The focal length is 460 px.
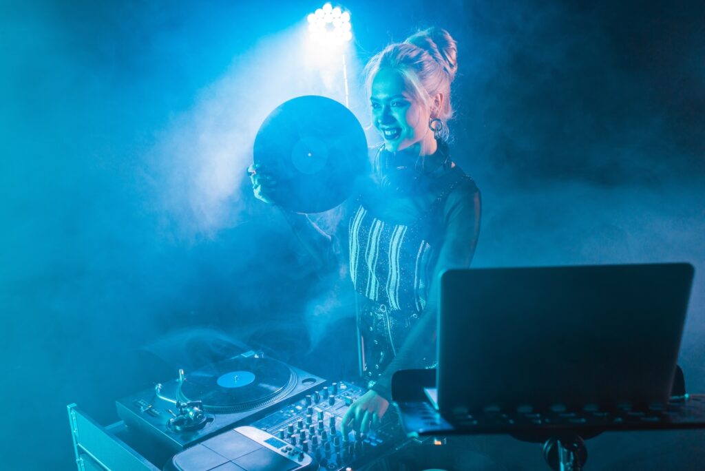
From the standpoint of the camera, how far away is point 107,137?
6.54 ft

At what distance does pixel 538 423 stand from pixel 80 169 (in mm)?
1973

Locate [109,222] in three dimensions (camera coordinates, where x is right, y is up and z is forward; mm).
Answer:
(-1075, 59, 2031)

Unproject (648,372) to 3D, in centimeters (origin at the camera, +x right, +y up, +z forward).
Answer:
(48, -22, 75)

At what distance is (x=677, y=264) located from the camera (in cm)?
71

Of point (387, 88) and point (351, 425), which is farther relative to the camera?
point (387, 88)

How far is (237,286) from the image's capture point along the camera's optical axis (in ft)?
8.17

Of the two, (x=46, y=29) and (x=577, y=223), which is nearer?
(x=46, y=29)

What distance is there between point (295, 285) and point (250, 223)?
439mm

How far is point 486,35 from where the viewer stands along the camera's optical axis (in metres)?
2.33

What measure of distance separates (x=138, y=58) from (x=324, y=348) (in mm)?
1757

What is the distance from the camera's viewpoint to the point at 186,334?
7.57ft

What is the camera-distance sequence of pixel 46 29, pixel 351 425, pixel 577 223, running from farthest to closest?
pixel 577 223 → pixel 46 29 → pixel 351 425

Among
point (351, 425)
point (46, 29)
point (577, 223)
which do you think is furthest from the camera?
point (577, 223)

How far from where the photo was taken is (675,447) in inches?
88.9

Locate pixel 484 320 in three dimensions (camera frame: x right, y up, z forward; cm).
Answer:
(21, -13, 72)

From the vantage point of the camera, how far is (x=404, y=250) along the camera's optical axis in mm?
1847

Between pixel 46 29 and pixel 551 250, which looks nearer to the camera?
pixel 46 29

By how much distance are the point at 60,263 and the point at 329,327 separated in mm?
1374

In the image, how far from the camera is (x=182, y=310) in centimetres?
230

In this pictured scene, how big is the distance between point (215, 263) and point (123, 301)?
1.55 feet

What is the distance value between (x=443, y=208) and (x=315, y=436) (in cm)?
96

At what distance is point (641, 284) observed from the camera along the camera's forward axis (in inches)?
28.3
